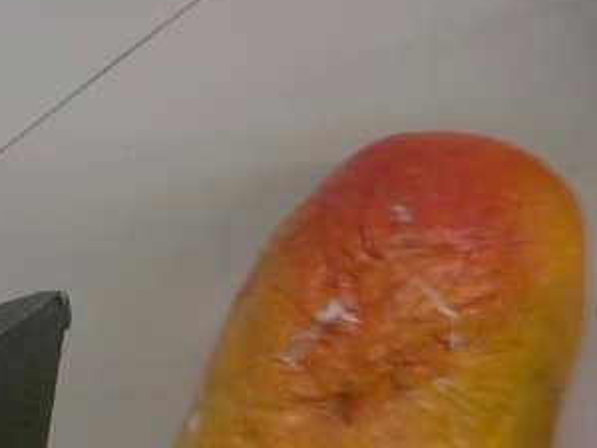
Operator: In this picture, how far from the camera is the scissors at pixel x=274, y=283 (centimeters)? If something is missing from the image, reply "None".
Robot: None
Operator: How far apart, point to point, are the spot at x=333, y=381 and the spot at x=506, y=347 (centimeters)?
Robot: 2.5
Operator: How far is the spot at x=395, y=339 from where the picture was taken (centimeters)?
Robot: 10.9
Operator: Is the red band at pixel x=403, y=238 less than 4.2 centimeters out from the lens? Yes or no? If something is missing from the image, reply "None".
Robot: None
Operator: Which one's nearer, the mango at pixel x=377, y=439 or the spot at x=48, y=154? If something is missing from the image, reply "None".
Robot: mango at pixel x=377, y=439
